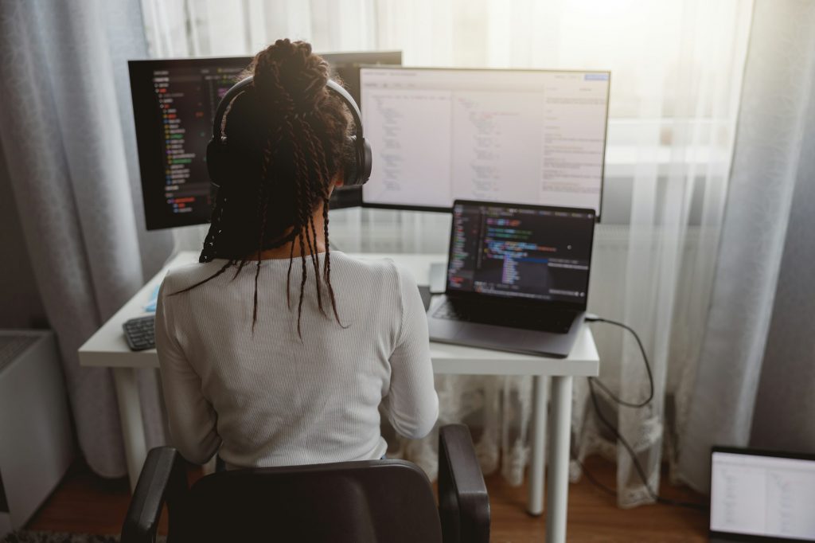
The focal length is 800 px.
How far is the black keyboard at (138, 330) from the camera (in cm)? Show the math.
Edges: (138, 316), (138, 351)
True size ≈ 6.8 cm
Apparent size = 351 - 316 = 35 px
Depth = focal length * true size / apparent size = 800 * 6.8 / 35 = 155.4 cm
